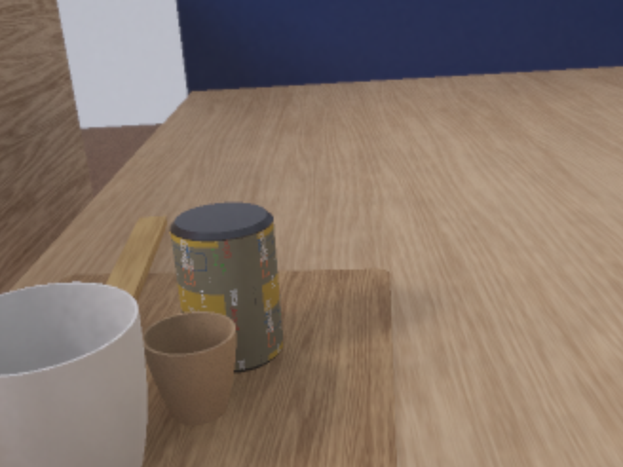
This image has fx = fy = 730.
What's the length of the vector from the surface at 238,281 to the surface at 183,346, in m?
0.06
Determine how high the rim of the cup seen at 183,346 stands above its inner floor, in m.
0.06
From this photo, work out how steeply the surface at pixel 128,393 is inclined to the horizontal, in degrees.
86
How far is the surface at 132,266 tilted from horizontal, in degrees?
1
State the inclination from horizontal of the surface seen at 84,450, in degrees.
83
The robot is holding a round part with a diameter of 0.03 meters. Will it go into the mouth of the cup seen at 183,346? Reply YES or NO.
YES
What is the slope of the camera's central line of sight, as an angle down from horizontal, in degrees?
20
